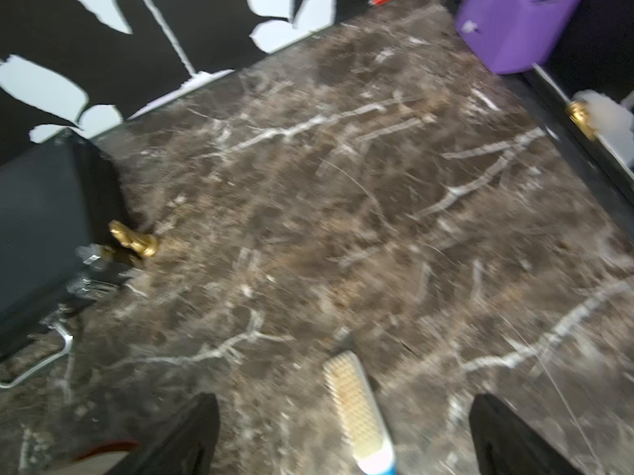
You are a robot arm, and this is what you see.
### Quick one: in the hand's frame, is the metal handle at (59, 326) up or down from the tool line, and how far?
13.0 centimetres down.

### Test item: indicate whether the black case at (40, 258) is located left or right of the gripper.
Left.

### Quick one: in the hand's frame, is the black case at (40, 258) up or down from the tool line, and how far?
5.4 centimetres down.

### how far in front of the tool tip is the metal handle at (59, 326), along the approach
Roughly 18.4 centimetres.

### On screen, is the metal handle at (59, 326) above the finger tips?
Yes.

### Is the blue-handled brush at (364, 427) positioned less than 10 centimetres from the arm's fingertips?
No.

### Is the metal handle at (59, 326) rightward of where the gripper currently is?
No.

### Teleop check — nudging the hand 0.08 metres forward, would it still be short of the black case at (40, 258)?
Yes.

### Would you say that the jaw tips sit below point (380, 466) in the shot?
No.

